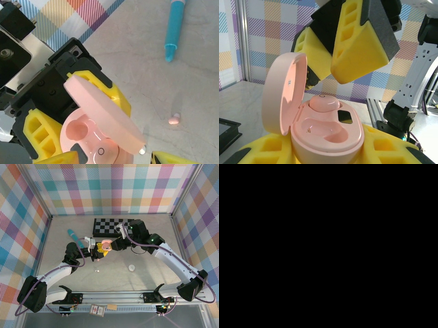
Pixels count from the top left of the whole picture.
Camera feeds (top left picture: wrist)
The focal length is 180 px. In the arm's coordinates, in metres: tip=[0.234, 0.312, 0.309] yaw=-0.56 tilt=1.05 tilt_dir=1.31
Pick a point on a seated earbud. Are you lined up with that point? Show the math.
Seated earbud: at (101, 156)
Spot straight below the gripper: (123, 163)
Gap right in the picture ~ -0.013 m
Gap up in the picture ~ 0.005 m
Picture right, in the arm's axes = (cos(yaw), sin(yaw)) = (cos(-0.56), sin(-0.56)) = (0.847, -0.531)
Picture up, in the arm's axes = (-sin(yaw), cos(yaw)) = (0.531, 0.847)
Move = gap right * picture right + gap up * picture up = -0.013 * (0.847, -0.531) + 0.005 * (0.531, 0.847) = (-0.008, 0.011) m
New position = tip + move = (0.234, 0.312) + (-0.008, 0.011) = (0.226, 0.323) m
Distance to move = sqrt((-0.008)**2 + 0.011**2) = 0.014 m
Lined up (within 0.02 m)? 0.014 < 0.02, so yes
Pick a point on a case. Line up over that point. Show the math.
Case: at (104, 119)
Spot straight below the gripper: (123, 163)
Gap right in the picture ~ 0.005 m, ignoring height (the point only appears left of the landing spot because of the viewpoint)
Gap up in the picture ~ 0.016 m
Picture right, in the arm's axes = (cos(yaw), sin(yaw)) = (cos(-0.56), sin(-0.56)) = (0.847, -0.531)
Picture up, in the arm's axes = (-sin(yaw), cos(yaw)) = (0.531, 0.847)
Move = gap right * picture right + gap up * picture up = 0.005 * (0.847, -0.531) + 0.016 * (0.531, 0.847) = (0.013, 0.011) m
New position = tip + move = (0.234, 0.312) + (0.013, 0.011) = (0.247, 0.323) m
Distance to move = sqrt(0.013**2 + 0.011**2) = 0.017 m
Lined up before the move (within 0.02 m)? 0.017 < 0.02, so yes
